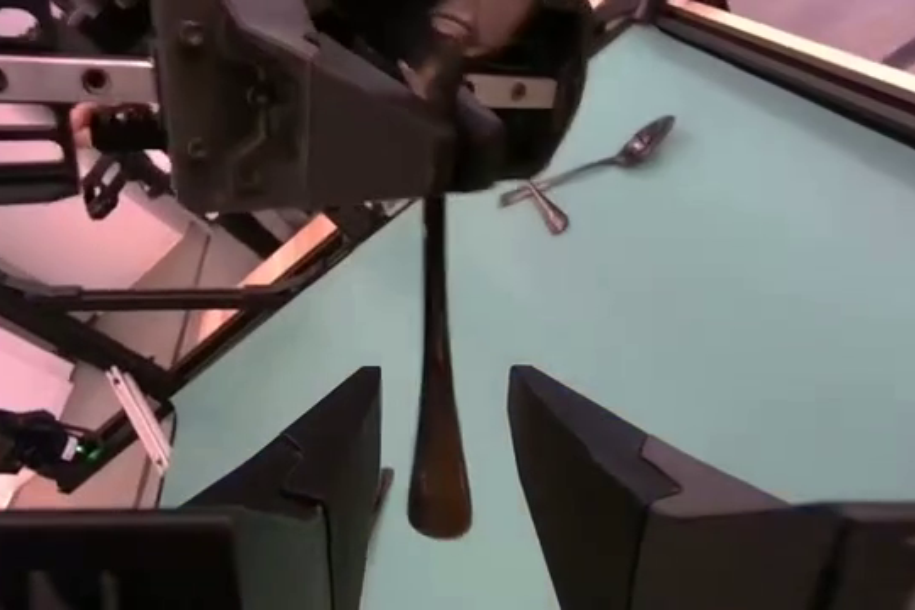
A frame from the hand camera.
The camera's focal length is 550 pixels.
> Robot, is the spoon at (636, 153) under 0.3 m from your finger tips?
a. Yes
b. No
b. No
